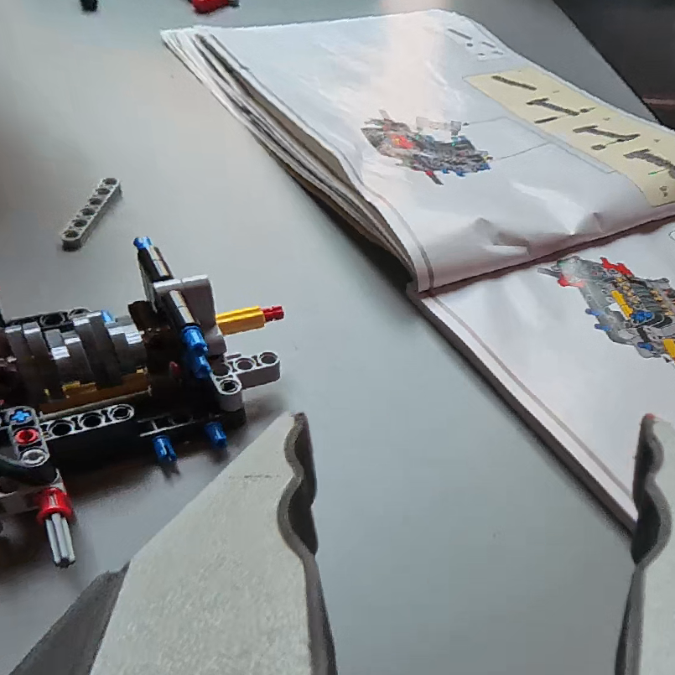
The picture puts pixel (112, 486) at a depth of 218mm.
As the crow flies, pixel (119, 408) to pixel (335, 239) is 136mm.
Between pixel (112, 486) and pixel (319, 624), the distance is 152mm.
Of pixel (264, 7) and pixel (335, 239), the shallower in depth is pixel (335, 239).
